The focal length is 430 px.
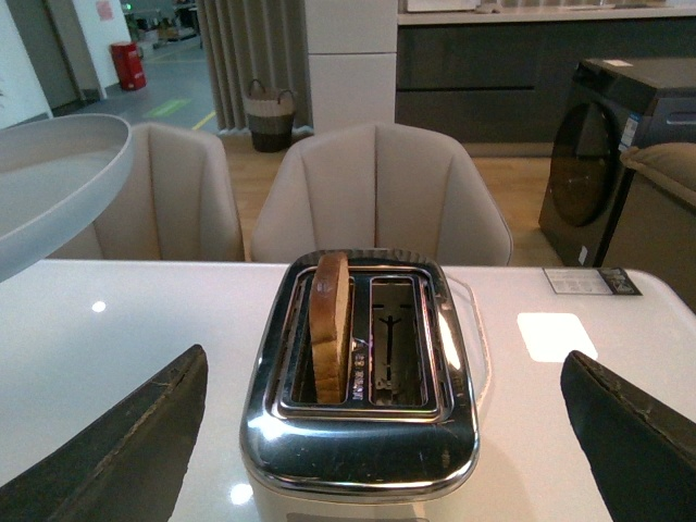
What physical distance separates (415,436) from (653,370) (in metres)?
0.462

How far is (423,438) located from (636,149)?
5.399 feet

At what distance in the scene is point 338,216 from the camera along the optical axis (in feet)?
2.953

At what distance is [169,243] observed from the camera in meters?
0.987

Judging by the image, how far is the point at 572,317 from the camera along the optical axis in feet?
2.096

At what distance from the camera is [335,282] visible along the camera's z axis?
0.313 m

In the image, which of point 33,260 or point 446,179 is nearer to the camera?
point 33,260

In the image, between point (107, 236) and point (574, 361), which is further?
point (107, 236)

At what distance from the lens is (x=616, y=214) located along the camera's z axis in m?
1.669

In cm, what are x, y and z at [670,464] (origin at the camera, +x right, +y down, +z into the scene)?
(5.3, 3.3, 7.1)

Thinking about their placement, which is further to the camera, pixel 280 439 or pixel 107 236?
pixel 107 236

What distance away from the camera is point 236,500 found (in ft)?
1.379

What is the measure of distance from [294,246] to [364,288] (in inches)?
19.20

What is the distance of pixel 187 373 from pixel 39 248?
161mm

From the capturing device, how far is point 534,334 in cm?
61.1

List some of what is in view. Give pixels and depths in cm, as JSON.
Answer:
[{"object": "bread", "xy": [333, 321], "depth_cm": 29.4}]

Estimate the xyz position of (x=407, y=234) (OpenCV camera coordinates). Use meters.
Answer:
(0.125, -0.067, 0.917)

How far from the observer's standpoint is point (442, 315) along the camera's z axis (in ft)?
1.152
